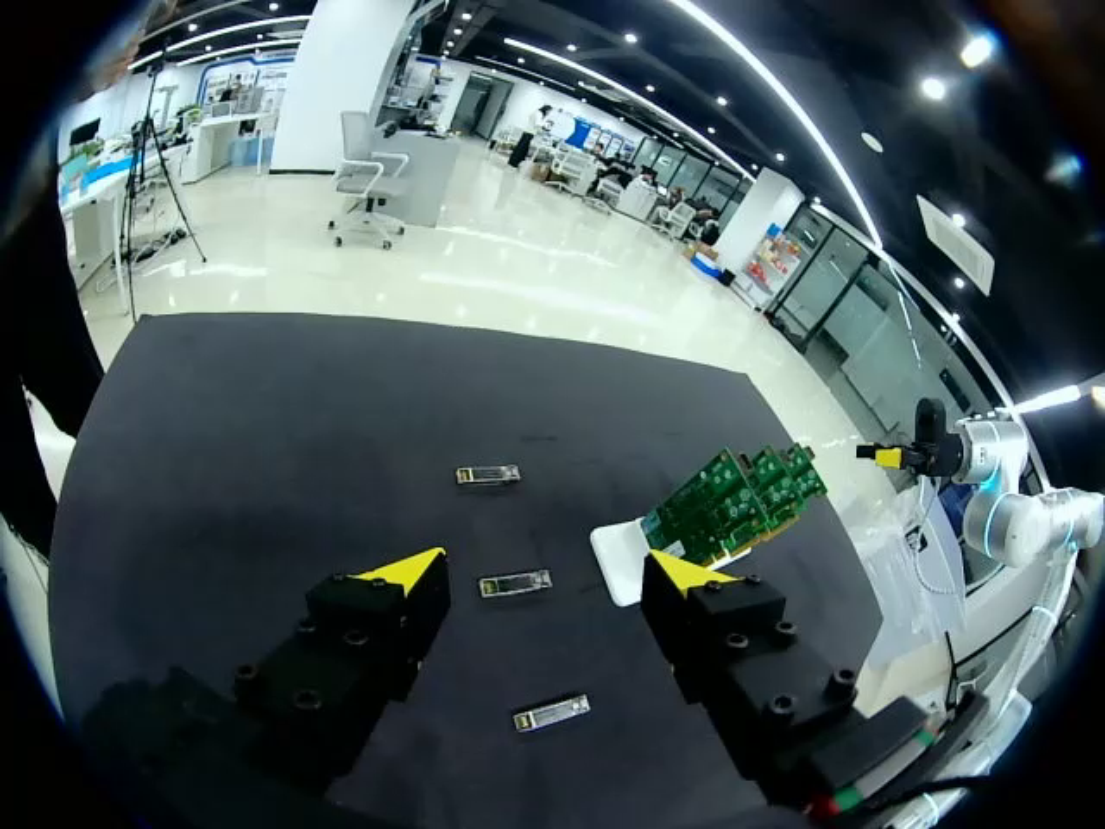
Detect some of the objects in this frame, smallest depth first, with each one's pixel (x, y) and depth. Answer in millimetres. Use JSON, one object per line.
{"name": "green circuit board", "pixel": [731, 505], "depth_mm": 239}
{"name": "white plastic stand", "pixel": [620, 551], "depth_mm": 327}
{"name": "white office chair", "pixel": [359, 173], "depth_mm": 1726}
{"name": "white office chair", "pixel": [506, 139], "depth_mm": 4728}
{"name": "white office chair", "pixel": [574, 164], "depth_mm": 4750}
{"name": "white office chair", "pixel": [608, 192], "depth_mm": 5136}
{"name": "white office chair", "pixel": [675, 221], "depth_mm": 5659}

